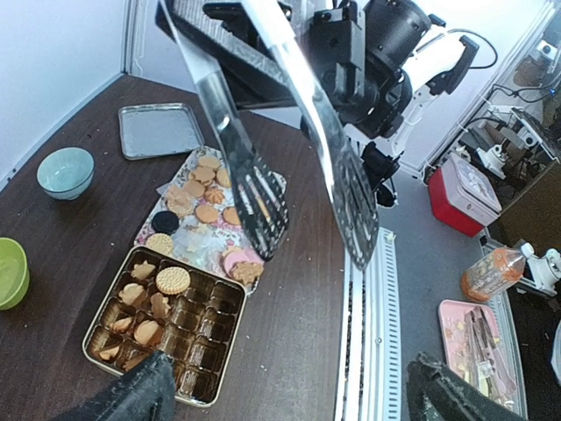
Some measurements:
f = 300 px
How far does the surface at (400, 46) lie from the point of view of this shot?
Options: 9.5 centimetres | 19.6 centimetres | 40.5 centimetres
19.6 centimetres
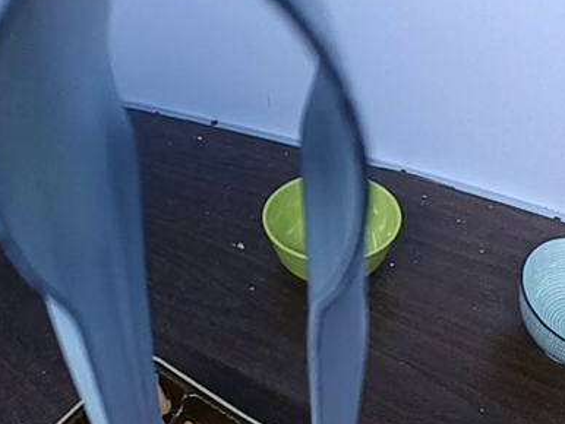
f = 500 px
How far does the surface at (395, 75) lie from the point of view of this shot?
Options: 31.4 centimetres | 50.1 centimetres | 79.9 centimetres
50.1 centimetres
